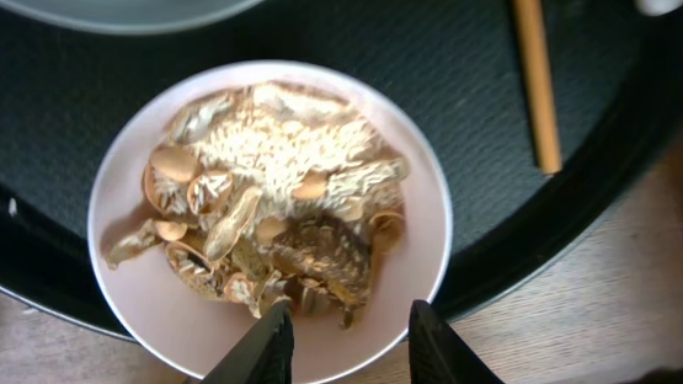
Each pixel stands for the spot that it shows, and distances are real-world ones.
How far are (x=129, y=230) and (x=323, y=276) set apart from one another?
71 mm

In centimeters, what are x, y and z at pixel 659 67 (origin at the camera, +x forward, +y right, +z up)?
(17.5, 14.6, 5.7)

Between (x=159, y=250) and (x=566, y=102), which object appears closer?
(x=159, y=250)

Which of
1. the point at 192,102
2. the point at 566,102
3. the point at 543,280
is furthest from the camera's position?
the point at 543,280

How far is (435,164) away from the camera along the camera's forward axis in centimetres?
13.5

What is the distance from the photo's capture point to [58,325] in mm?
192

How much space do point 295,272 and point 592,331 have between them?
19.0 centimetres

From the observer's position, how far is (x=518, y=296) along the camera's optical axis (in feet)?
0.711

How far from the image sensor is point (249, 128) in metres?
0.143

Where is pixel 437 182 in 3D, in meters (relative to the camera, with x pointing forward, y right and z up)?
(0.138, 0.033, 0.003)

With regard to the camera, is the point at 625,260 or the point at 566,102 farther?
the point at 625,260

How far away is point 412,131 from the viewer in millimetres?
134

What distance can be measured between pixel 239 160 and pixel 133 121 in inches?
1.41

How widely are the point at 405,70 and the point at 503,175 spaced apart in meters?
0.070

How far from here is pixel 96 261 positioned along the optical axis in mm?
130

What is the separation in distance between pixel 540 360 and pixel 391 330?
133 mm

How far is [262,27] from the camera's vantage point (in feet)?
0.519

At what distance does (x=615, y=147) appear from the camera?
0.184 metres

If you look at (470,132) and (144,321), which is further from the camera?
(470,132)

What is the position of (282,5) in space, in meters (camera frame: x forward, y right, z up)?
(0.156, -0.023, 0.074)

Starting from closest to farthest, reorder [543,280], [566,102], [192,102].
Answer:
[192,102], [566,102], [543,280]

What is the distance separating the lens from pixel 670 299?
23.0 centimetres

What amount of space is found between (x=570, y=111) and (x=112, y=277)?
0.659ft
